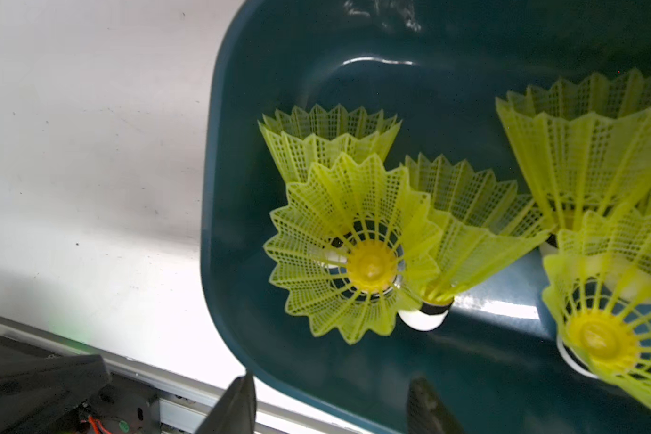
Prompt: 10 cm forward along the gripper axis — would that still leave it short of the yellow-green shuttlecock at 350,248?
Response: no

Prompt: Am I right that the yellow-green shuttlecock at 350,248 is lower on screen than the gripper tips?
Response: no

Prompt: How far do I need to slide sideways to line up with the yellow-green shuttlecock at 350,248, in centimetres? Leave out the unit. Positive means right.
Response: 1.3

